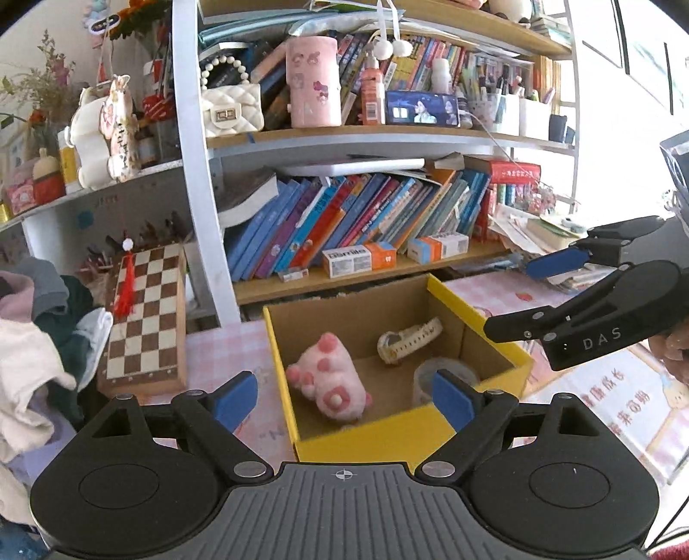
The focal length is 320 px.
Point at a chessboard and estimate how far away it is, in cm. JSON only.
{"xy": [144, 318], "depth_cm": 43.3}
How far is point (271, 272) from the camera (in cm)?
64.6
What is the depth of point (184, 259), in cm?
55.2
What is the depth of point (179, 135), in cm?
40.1
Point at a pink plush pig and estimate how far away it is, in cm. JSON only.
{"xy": [331, 378], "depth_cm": 35.5}
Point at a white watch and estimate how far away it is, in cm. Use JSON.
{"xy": [406, 340], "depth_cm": 40.6}
